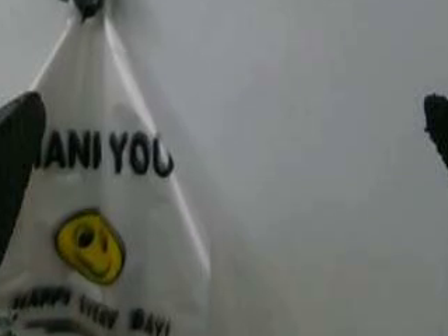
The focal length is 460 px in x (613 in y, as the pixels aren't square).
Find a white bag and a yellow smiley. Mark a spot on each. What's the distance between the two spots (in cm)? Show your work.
White bag: at (100, 286), depth ≈ 52.7 cm
Yellow smiley: at (87, 240), depth ≈ 54.6 cm
Offset across the image ≈ 4.0 cm
Depth offset = 54.6 − 52.7 = 1.9 cm
Straight-line distance = √(offset across the image² + depth offset²) = √(4.0² + 1.9²) = 4.4 cm
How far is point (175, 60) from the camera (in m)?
0.522
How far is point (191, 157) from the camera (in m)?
0.522
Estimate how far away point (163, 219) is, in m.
0.480
